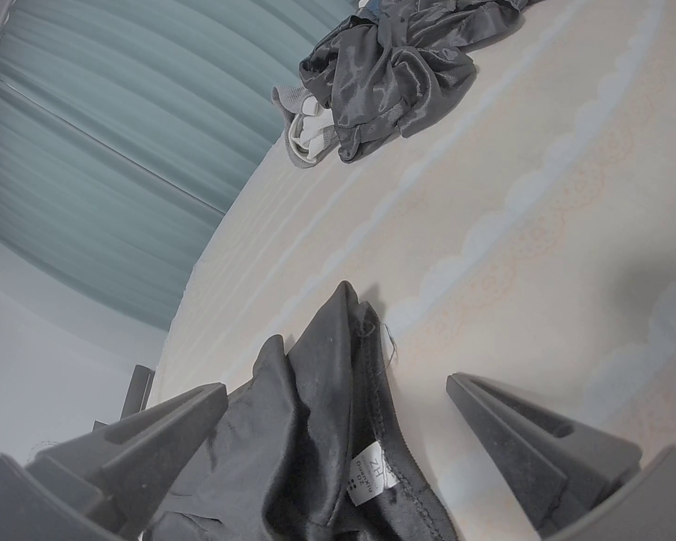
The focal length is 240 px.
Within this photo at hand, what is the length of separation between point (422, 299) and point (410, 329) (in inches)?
0.62

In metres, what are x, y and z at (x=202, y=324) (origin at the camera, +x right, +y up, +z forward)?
(-0.302, -0.121, 0.486)

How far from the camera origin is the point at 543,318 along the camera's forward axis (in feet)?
0.23

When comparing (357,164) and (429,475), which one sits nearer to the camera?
(429,475)

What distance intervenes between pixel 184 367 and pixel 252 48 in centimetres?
151.9

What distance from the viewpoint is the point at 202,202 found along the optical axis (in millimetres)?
1465

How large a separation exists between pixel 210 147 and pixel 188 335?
4.009 ft

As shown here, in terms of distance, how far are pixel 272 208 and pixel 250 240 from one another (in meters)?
0.08

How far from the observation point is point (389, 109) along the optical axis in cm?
17.6

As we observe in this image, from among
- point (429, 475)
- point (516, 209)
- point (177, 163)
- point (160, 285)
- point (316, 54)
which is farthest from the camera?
point (160, 285)

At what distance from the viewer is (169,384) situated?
552 millimetres

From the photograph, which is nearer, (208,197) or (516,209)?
(516,209)

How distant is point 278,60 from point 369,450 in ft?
5.25

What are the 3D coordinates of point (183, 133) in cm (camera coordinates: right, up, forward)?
(-92.8, 82.7, 117.0)

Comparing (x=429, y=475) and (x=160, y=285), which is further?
(x=160, y=285)

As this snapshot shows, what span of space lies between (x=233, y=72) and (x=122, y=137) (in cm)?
81.1

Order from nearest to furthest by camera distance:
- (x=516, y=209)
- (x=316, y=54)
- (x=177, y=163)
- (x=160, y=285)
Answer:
(x=516, y=209), (x=316, y=54), (x=177, y=163), (x=160, y=285)

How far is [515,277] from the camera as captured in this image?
83 millimetres

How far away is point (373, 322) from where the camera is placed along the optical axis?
0.419 ft

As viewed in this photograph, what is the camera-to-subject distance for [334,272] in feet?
0.59

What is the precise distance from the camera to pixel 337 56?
207 millimetres

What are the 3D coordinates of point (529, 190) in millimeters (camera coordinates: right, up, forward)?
(87, 36, 90)

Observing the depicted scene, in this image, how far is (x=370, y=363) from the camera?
0.12m
